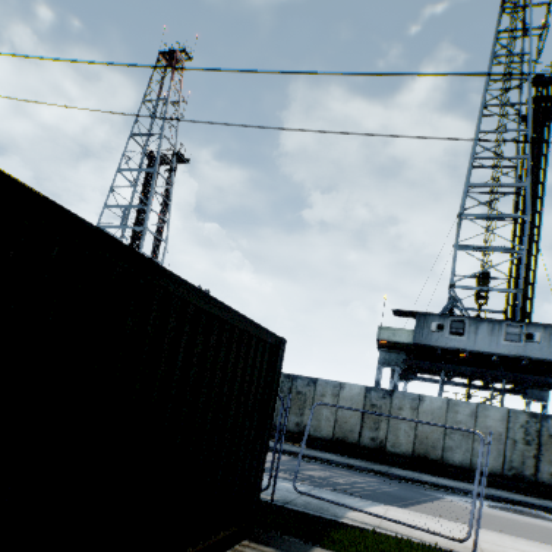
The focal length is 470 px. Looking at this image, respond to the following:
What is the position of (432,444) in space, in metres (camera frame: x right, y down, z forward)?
(7.01, 7.75, 20.52)

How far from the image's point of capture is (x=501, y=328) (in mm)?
24515

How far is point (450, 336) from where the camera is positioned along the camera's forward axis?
25.1 m

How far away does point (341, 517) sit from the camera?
878cm

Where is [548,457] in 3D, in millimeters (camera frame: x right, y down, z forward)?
(11277, 7724, 19117)

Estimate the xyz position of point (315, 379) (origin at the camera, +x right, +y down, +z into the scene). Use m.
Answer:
(1.95, 5.42, 22.99)

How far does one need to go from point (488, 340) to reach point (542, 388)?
11672 millimetres

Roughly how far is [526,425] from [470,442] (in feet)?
7.71

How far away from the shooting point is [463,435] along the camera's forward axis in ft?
66.5

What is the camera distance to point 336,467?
1793 centimetres

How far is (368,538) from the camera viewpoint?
300 inches

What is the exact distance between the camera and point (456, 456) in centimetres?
2010

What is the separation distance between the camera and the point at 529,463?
63.1 ft

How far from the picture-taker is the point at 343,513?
919cm

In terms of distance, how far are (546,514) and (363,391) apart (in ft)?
28.5

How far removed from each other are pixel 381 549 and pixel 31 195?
7.12 metres

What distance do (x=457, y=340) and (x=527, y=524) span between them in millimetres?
12748
